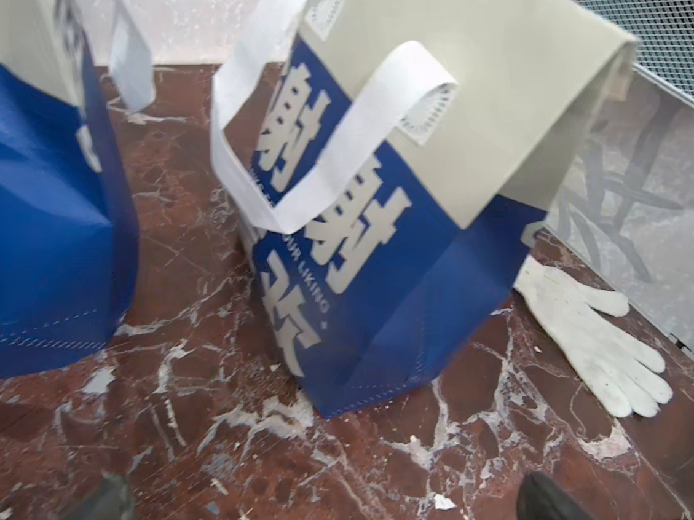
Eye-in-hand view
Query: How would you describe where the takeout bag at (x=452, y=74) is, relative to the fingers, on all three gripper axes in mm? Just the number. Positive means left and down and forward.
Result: -53, -75, +125
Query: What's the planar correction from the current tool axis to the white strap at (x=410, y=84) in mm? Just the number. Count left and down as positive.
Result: -36, -72
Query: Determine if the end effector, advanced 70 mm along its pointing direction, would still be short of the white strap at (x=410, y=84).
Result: yes
